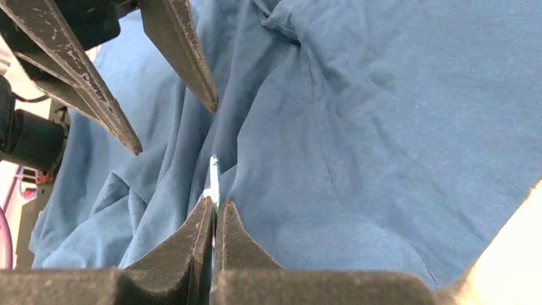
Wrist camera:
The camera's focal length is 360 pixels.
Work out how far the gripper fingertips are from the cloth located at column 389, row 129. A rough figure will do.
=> ~13 cm
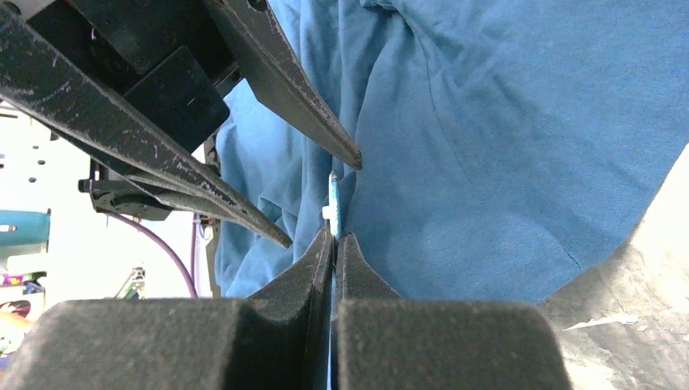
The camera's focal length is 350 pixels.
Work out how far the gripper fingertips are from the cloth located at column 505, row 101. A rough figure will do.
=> ~12 cm
